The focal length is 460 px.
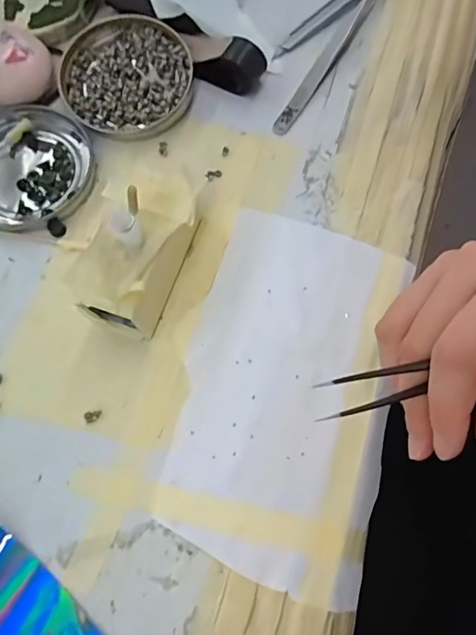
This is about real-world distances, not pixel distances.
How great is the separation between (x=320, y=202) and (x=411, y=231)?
2.21 inches

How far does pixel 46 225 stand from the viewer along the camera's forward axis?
0.930ft

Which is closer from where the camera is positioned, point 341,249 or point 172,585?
point 172,585

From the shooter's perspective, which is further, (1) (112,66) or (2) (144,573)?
(1) (112,66)

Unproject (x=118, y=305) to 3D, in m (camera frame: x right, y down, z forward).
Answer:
(-0.052, -0.004, 0.230)

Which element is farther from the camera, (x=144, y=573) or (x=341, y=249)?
(x=341, y=249)

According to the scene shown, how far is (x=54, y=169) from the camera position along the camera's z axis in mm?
300

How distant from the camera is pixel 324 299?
0.820 feet

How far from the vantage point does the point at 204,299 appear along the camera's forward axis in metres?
0.262

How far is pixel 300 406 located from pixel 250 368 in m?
0.033

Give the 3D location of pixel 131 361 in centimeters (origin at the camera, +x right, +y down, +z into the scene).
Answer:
(-5.2, 2.5, 25.4)

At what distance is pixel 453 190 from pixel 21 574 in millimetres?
1108

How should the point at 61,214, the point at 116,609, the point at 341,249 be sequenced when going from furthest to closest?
the point at 61,214
the point at 341,249
the point at 116,609

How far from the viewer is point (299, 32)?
12.22 inches

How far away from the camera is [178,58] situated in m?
0.304

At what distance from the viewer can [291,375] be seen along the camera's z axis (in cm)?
24.0

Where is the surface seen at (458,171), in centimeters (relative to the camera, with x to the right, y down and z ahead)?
(52.7, -33.8, 102.6)

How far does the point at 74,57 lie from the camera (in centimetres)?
31.7

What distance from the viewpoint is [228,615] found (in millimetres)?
205

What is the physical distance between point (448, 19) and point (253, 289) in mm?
233

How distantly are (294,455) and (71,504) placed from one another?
0.362 ft

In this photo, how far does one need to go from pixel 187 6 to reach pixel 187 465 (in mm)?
270

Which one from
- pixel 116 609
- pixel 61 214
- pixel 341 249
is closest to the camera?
pixel 116 609
